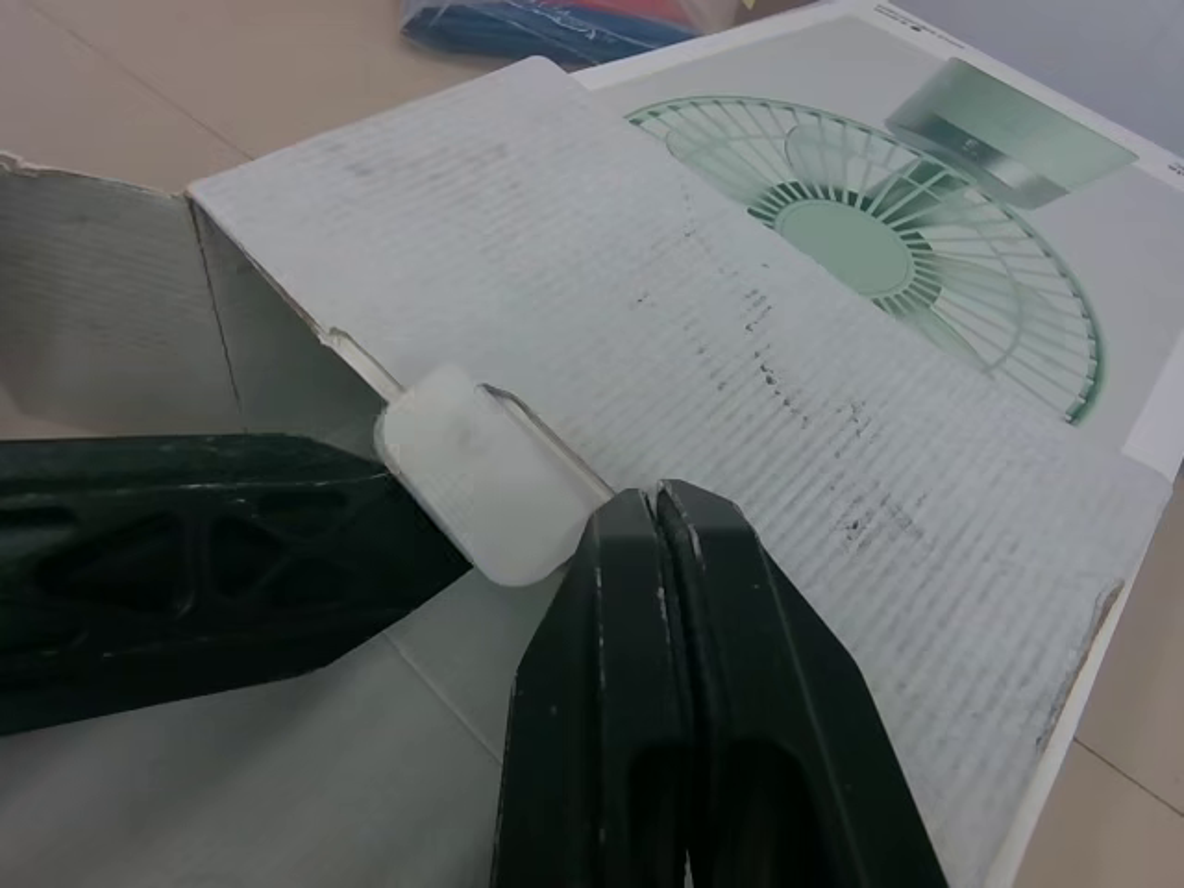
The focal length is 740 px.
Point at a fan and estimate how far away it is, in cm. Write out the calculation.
Location: (901, 226)
Endpoints: (706, 97), (1102, 360)
Apparent size = √((1102 − 706)² + (360 − 97)²) = 475 px
Real size ≈ 10.5 cm
Depth = focal length × real size ÷ apparent size = 740 × 10.5 ÷ 475 = 16.4 cm
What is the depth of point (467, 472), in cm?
10.0
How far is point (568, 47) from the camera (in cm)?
36.8
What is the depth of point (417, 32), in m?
0.364
